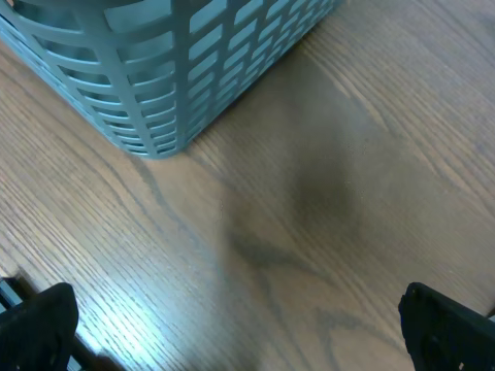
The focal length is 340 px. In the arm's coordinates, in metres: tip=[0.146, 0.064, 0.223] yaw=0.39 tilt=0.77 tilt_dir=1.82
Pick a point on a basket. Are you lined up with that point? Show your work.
Basket: at (147, 62)
Where the gripper would land if it went straight down: (202, 295)
Offset right in the image ≈ -0.037 m
Offset up in the image ≈ 0.106 m
Image right, in the arm's axes = (cos(yaw), sin(yaw)) = (cos(0.39), sin(0.39)) = (0.925, 0.380)
Image up, in the arm's axes = (-sin(yaw), cos(yaw)) = (-0.380, 0.925)
Move = offset right × image right + offset up × image up = -0.037 × (0.925, 0.380) + 0.106 × (-0.380, 0.925) = (-0.075, 0.084) m
Goal = tip + move = (0.146, 0.064) + (-0.075, 0.084) = (0.071, 0.148) m
Length of the move = √((-0.075)² + 0.084²) = 0.113 m
Lined up (within 0.02 m)? 0.113 ≥ 0.02, so no
